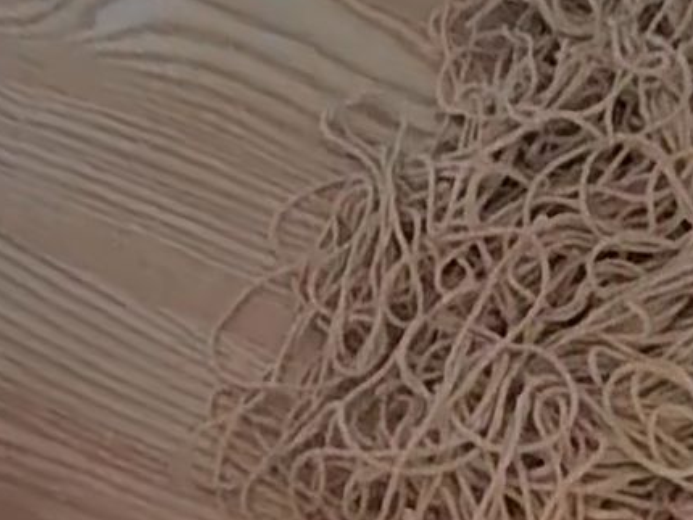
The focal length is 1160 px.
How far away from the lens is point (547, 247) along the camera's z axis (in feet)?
1.14

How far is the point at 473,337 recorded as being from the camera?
341 millimetres

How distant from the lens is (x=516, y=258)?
34.3cm

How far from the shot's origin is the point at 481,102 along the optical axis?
37.5cm

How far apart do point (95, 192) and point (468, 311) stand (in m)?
0.14

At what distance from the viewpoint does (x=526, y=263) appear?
13.49 inches

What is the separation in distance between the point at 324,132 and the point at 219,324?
7.8 cm

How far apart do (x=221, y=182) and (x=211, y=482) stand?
0.343ft

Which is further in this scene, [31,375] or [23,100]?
[23,100]

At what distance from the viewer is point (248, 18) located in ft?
1.43

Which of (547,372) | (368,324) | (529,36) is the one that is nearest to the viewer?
(547,372)

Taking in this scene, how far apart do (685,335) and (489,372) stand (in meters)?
0.06

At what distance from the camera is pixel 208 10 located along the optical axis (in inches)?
17.20

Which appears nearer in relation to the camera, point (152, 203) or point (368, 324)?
point (368, 324)

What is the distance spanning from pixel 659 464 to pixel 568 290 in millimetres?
59

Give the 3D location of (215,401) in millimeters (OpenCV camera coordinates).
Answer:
(-40, 44, 365)

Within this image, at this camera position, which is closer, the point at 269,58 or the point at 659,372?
the point at 659,372

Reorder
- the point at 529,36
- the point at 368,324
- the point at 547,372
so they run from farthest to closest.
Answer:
the point at 529,36 > the point at 368,324 > the point at 547,372

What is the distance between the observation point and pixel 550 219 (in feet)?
1.14

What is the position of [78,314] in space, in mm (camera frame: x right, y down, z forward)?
(-85, 17, 383)

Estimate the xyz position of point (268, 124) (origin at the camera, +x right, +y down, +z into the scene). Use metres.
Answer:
(-0.027, -0.048, 0.411)

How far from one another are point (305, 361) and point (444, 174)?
73 mm

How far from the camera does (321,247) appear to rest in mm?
389
